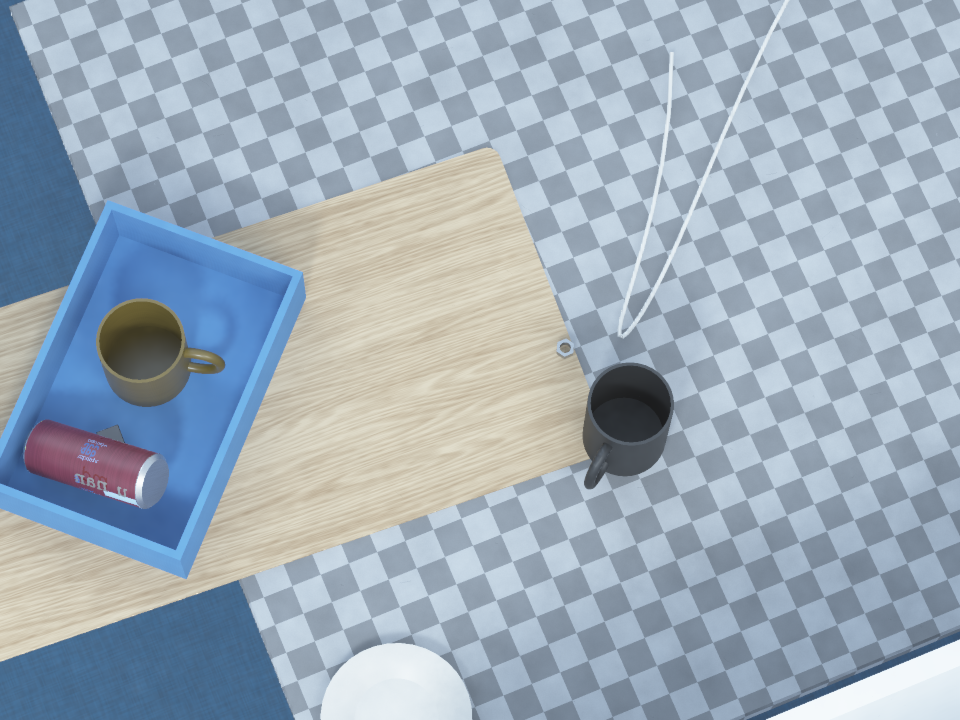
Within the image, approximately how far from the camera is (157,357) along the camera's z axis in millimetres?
2972

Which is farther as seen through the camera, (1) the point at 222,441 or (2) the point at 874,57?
(2) the point at 874,57

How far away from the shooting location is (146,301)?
291.0cm

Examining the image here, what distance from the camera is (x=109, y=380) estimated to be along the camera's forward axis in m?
2.932

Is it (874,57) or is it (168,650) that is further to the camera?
(168,650)

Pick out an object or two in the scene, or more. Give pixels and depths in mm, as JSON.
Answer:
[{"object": "mug", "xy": [148, 353], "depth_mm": 2973}]

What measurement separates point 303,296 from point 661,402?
0.361 meters

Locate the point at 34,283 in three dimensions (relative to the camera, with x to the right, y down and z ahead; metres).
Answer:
(-0.539, -0.093, 3.755)

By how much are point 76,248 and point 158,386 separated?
35.25 inches

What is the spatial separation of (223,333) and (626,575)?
45.2 centimetres

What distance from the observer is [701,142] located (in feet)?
10.024

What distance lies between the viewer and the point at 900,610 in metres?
2.916

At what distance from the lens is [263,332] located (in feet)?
9.794

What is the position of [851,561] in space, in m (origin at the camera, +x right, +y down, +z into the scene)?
(0.351, 0.190, 2.929)

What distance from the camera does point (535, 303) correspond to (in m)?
3.000

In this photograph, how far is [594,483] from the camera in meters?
2.895

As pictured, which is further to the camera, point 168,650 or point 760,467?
point 168,650

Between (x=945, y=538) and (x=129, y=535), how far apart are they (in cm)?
76.8
